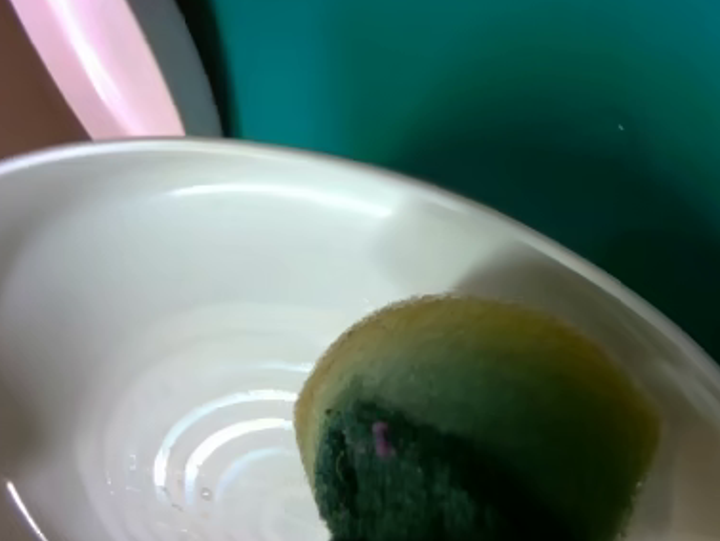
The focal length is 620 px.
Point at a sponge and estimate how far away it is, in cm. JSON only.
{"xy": [478, 421], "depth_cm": 6.5}
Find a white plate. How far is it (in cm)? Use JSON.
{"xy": [96, 304], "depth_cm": 10.9}
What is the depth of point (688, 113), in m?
0.10
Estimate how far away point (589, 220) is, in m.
0.13
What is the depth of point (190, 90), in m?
0.24
